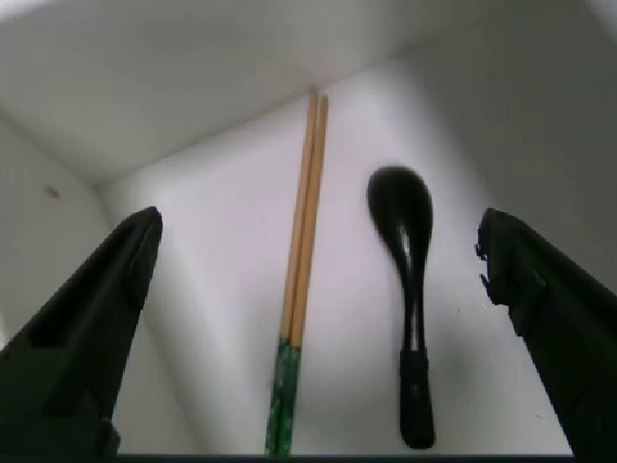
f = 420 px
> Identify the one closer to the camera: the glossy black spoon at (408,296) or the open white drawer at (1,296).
the open white drawer
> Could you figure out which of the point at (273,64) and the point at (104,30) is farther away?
the point at (273,64)
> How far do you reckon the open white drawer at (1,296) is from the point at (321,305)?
151 millimeters
